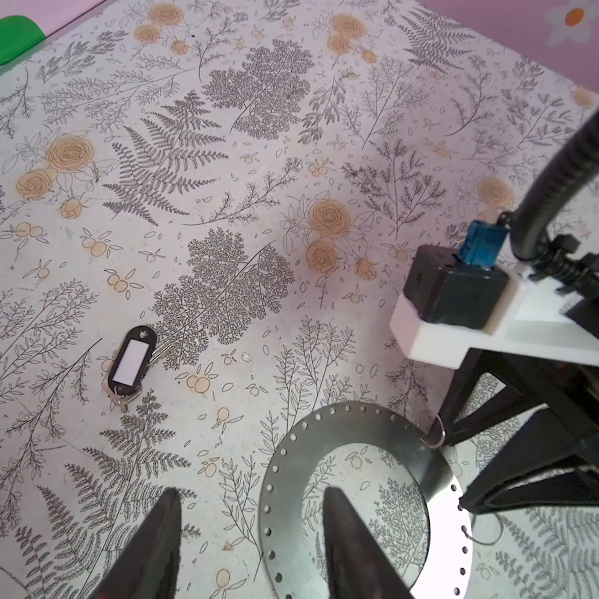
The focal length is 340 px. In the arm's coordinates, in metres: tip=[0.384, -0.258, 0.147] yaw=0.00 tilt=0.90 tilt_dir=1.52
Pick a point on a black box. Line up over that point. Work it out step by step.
Black box: pixel (452, 291)
Spot straight below the gripper: (238, 492)
Error right in the image ≈ 0.086 m
Error up in the image ≈ 0.073 m
Image right, in the arm's axes = (cos(yaw), sin(yaw)) = (cos(0.00), sin(0.00)) = (1.000, 0.000)
Image up, in the arm's axes = (-sin(yaw), cos(yaw)) = (0.000, 1.000)
Move = error right · image right + error up · image up = 0.086 · (1.000, 0.000) + 0.073 · (0.000, 1.000) = (0.086, 0.073) m
New position = tip + move = (0.384, -0.258) + (0.086, 0.073) = (0.470, -0.185) m
Distance to move = √(0.086² + 0.073²) = 0.113 m
Lined up already (within 0.02 m)? 0.113 ≥ 0.02, so no
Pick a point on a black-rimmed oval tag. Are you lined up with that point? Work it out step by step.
Black-rimmed oval tag: pixel (130, 364)
Spot straight below the gripper: (238, 492)
Error right in the image ≈ -0.077 m
Error up in the image ≈ 0.075 m
Image right, in the arm's axes = (cos(yaw), sin(yaw)) = (cos(0.00), sin(0.00)) = (1.000, 0.000)
Image up, in the arm's axes = (-sin(yaw), cos(yaw)) = (0.000, 1.000)
Move = error right · image right + error up · image up = -0.077 · (1.000, 0.000) + 0.075 · (0.000, 1.000) = (-0.077, 0.075) m
New position = tip + move = (0.384, -0.258) + (-0.077, 0.075) = (0.307, -0.183) m
Distance to move = √((-0.077)² + 0.075²) = 0.107 m
Lined up (within 0.02 m)? 0.107 ≥ 0.02, so no
